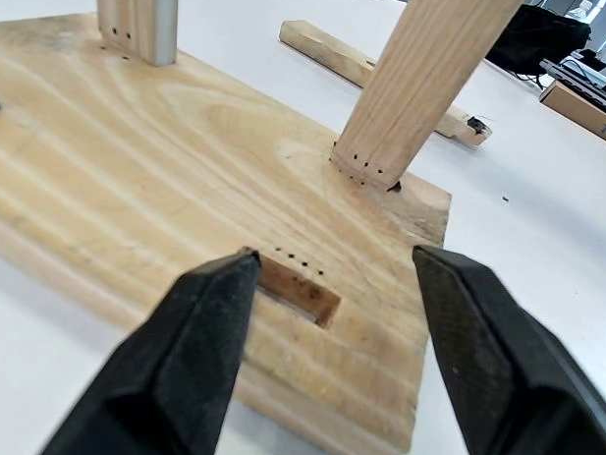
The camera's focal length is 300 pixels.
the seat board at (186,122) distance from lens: 14.8 cm
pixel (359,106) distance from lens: 16.7 cm
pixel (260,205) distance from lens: 12.4 cm
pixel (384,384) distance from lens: 8.6 cm
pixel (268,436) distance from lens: 9.4 cm
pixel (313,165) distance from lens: 15.6 cm
